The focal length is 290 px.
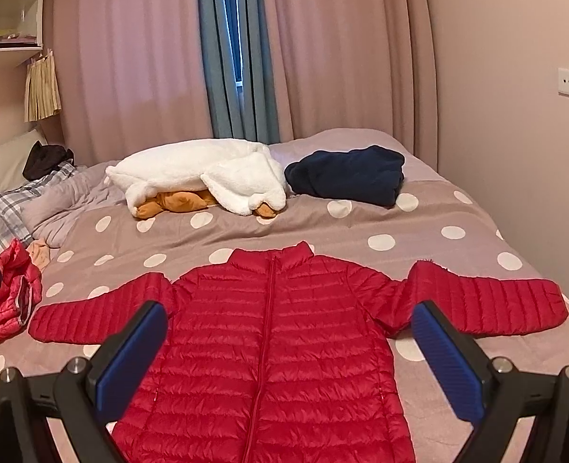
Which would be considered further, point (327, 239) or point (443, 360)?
point (327, 239)

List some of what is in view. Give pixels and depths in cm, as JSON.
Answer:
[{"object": "grey polka-dot bedspread", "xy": [434, 213], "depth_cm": 74.0}]

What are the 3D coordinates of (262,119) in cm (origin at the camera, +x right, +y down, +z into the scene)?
(-11.8, -57.4, 142.2)

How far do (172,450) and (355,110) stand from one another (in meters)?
1.533

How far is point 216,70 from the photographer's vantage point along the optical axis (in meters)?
1.283

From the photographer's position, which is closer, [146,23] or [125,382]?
[125,382]

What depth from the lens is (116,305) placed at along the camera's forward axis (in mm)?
524

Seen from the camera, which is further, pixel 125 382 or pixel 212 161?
pixel 212 161

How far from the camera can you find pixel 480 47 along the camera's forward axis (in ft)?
2.846

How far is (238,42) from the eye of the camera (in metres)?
1.225

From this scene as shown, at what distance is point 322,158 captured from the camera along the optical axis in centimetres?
81.5

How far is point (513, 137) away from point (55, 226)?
6.023 feet

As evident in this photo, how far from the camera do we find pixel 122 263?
2.391ft

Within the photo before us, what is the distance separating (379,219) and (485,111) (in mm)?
842

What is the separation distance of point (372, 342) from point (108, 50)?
1828 mm

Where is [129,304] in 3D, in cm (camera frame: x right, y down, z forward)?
(-30.7, 14.6, 50.6)

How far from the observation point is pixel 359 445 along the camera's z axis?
0.264m

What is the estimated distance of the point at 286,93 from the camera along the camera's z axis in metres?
1.343
